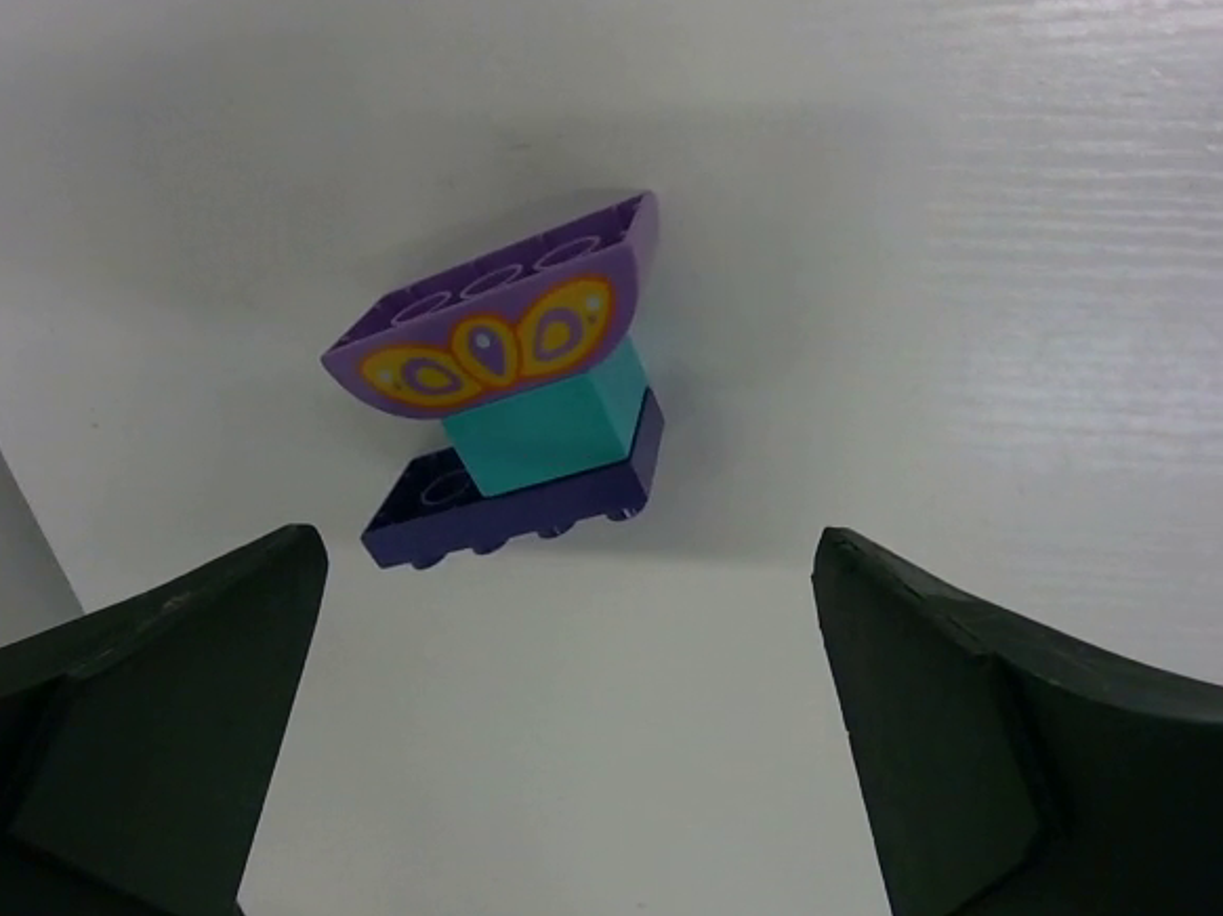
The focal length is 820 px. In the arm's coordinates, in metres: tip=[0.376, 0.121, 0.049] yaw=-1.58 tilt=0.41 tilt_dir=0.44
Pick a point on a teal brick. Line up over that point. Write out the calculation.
Teal brick: at (574, 425)
Spot straight below the gripper: (578, 504)
Offset right in the picture ≈ 0.000 m
Offset up in the picture ≈ 0.017 m
Picture right, in the arm's axes = (cos(yaw), sin(yaw)) = (cos(-1.58), sin(-1.58)) = (-0.009, -1.000)
Picture up, in the arm's axes = (-sin(yaw), cos(yaw)) = (1.000, -0.009)
Move = offset right × picture right + offset up × picture up = 0.000 × (-0.009, -1.000) + 0.017 × (1.000, -0.009) = (0.017, 0.000) m
Target = tip + move = (0.376, 0.121) + (0.017, 0.000) = (0.393, 0.121) m
Distance to move = √(0.017² + 0.000²) = 0.017 m
Lined up before moving (within 0.02 m)? 0.017 < 0.02, so yes
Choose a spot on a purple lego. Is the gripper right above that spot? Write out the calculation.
Purple lego: at (517, 320)
Spot straight below the gripper: (578, 504)
Offset right in the picture ≈ -0.009 m
Offset up in the picture ≈ 0.037 m
Picture right, in the arm's axes = (cos(yaw), sin(yaw)) = (cos(-1.58), sin(-1.58)) = (-0.009, -1.000)
Picture up, in the arm's axes = (-sin(yaw), cos(yaw)) = (1.000, -0.009)
Move = offset right × picture right + offset up × picture up = -0.009 × (-0.009, -1.000) + 0.037 × (1.000, -0.009) = (0.037, 0.009) m
Target = tip + move = (0.376, 0.121) + (0.037, 0.009) = (0.413, 0.130) m
Distance to move = √(0.037² + 0.009²) = 0.038 m
Lined up (within 0.02 m)? 0.038 ≥ 0.02, so no
